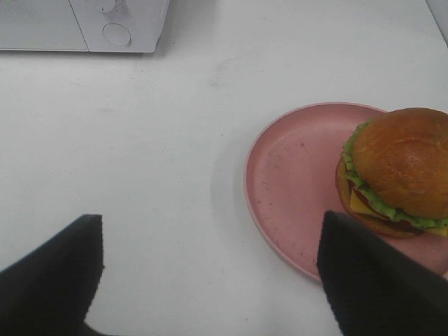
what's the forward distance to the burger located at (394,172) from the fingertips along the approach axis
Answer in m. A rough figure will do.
0.17 m
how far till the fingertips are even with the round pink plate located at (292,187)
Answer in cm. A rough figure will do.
24 cm
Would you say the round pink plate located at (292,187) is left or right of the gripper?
right
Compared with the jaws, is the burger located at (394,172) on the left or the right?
right
